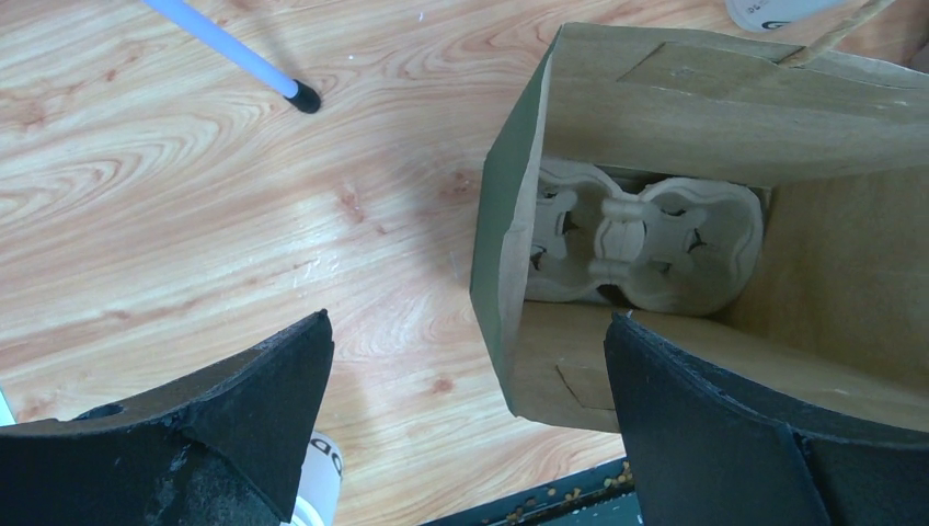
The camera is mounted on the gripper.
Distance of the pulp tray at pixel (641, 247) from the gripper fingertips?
roughly 9.7 in
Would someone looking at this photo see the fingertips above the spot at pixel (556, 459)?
yes
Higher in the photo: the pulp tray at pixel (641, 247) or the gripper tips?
the pulp tray at pixel (641, 247)
